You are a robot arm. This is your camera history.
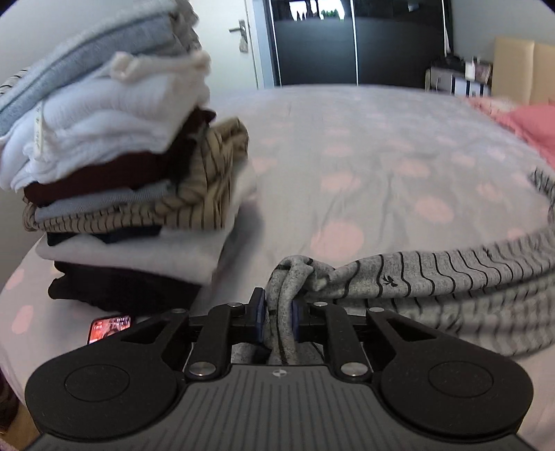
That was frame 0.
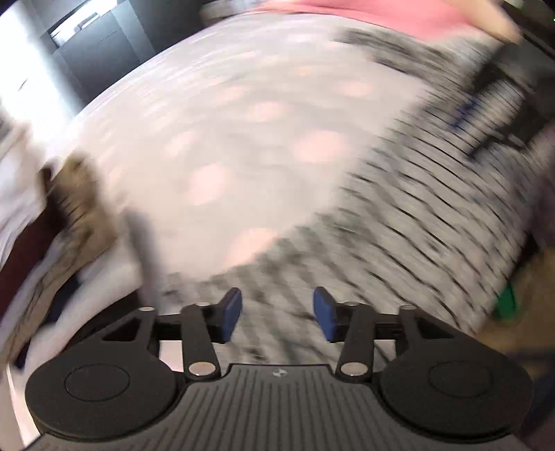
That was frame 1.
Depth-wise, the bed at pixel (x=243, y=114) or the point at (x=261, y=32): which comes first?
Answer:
bed at pixel (x=243, y=114)
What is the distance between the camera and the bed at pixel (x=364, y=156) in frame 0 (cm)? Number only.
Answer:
52.6
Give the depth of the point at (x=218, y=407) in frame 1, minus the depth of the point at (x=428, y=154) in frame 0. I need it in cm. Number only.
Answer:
-48.4
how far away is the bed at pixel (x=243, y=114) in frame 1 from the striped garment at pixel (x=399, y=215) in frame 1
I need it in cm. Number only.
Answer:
34.6
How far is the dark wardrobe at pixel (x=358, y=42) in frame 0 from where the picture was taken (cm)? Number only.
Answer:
179.9
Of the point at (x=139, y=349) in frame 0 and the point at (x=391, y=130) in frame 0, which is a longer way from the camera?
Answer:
point at (x=391, y=130) in frame 0
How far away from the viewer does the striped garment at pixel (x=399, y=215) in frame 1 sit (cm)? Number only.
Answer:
27.0
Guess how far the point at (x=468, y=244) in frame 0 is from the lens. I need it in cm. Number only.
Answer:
29.8
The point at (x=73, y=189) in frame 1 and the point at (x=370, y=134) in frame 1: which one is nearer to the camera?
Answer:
point at (x=73, y=189) in frame 1
